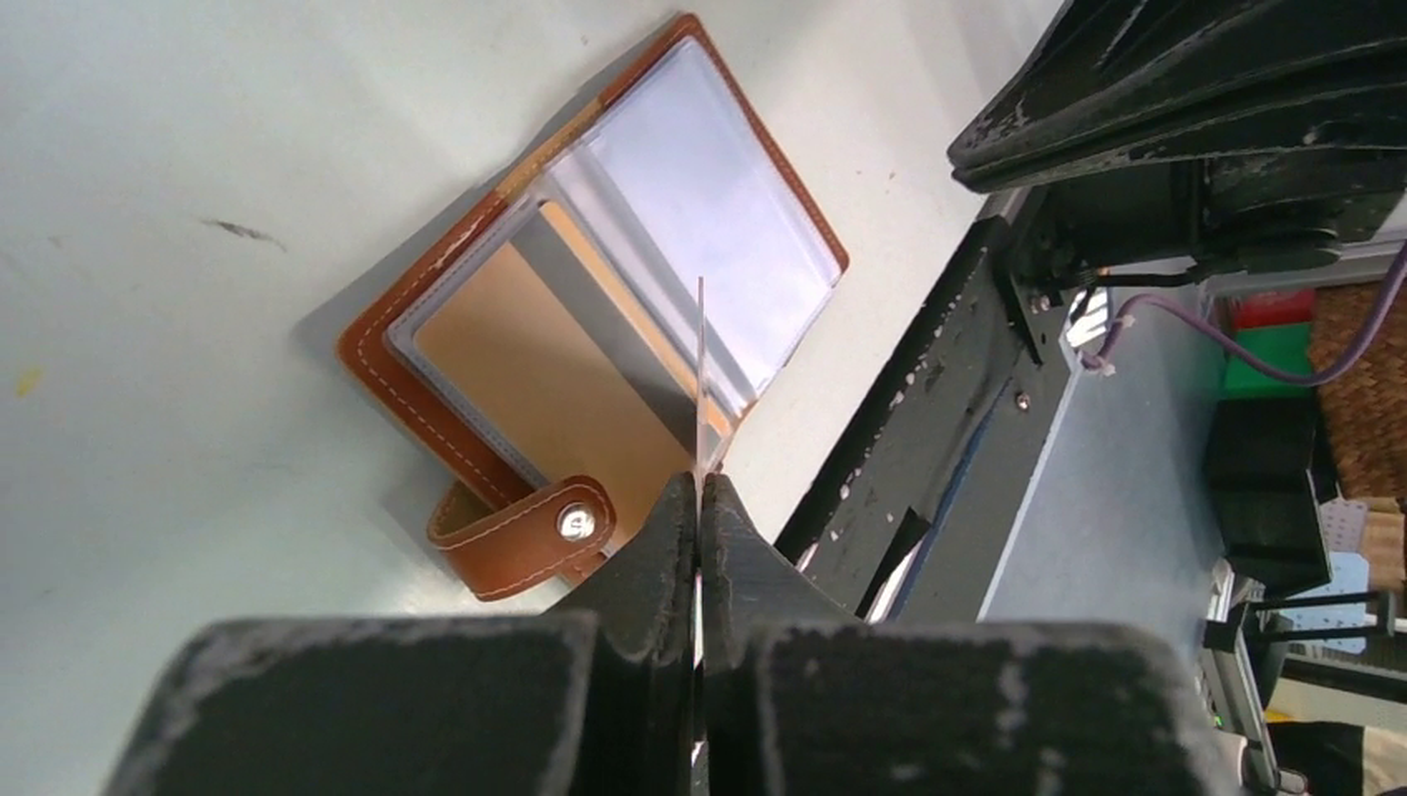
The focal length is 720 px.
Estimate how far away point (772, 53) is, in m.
0.25
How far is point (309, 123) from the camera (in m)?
0.15
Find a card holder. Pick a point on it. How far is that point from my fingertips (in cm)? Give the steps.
Where the fingertips would meet: pixel (699, 486), depth ≈ 14.9 cm
Card holder: pixel (525, 347), depth ≈ 17.2 cm
Ahead = object depth − fingertip depth = 17.2 − 14.9 = 2.3 cm
Right of the fingertips ≈ -4.2 cm
Down from the fingertips ≈ -3.1 cm
Straight-line distance = √(ahead² + right² + down²) = √(2.3² + (-4.2)² + (-3.1)²) = 5.7 cm
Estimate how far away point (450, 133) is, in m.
0.17
